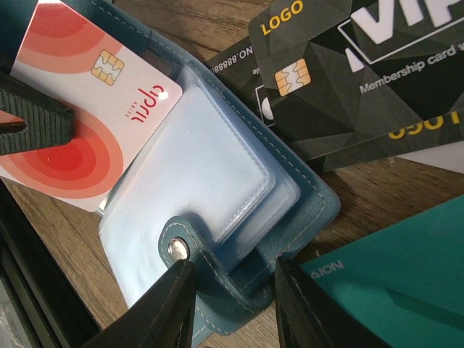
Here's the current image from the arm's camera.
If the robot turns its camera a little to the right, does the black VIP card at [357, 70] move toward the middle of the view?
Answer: Yes
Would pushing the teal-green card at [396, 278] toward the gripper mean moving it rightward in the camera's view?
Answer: No
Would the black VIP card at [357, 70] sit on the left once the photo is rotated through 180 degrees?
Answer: Yes
